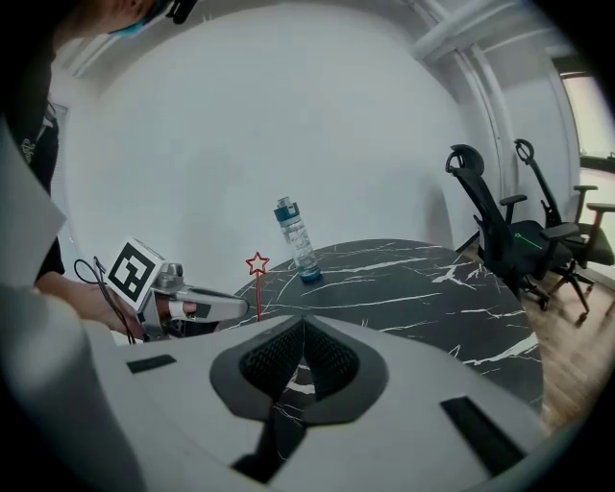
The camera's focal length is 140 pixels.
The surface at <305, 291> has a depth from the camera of 16.2 inches.
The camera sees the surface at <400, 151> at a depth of 29.8 inches.
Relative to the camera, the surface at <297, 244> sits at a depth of 16.3 inches.
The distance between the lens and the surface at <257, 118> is 22.2 inches.
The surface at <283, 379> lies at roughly 2.8 inches from the camera.
